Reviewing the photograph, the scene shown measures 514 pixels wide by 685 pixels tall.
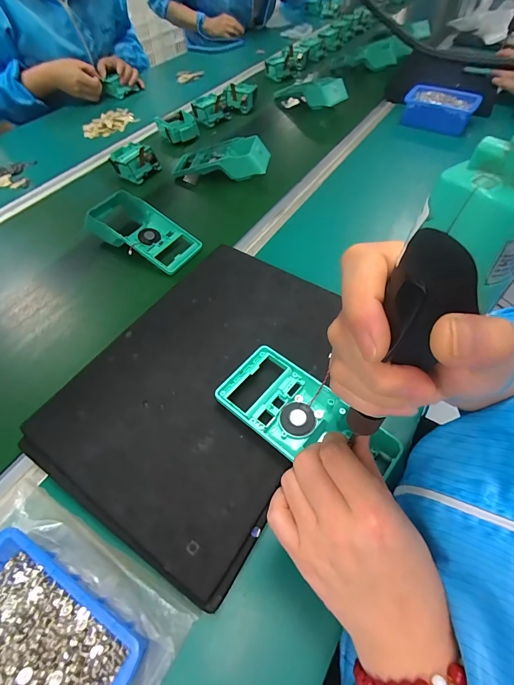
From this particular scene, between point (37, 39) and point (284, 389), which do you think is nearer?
point (284, 389)

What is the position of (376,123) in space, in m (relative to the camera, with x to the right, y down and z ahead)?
(0.282, -0.519, 0.799)

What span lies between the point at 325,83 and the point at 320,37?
1.370 ft

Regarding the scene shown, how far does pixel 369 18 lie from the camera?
1.21m

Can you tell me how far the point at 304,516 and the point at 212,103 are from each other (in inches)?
35.09

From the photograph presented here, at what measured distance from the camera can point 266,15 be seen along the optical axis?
124.2 cm

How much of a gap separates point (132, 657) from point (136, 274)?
44.8 centimetres

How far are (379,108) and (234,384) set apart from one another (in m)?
0.84

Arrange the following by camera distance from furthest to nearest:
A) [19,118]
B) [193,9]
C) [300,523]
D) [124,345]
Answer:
[193,9]
[19,118]
[124,345]
[300,523]

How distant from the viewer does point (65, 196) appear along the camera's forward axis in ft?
2.10

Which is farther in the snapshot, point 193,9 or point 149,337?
point 193,9

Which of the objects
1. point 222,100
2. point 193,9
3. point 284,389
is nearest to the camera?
point 284,389

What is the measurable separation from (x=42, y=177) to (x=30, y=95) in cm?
33.0

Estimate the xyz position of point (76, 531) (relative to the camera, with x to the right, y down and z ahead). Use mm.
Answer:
(-163, 171, 307)

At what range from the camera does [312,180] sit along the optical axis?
0.65 meters

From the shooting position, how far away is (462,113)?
29.23 inches

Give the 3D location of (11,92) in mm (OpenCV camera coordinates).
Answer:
(-625, -637, 862)

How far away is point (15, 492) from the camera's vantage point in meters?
0.33

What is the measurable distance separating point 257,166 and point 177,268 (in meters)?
0.27

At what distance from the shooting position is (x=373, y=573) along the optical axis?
0.20m

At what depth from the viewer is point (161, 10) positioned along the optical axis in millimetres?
1147

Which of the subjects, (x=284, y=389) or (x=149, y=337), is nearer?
(x=284, y=389)

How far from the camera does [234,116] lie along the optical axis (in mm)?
848
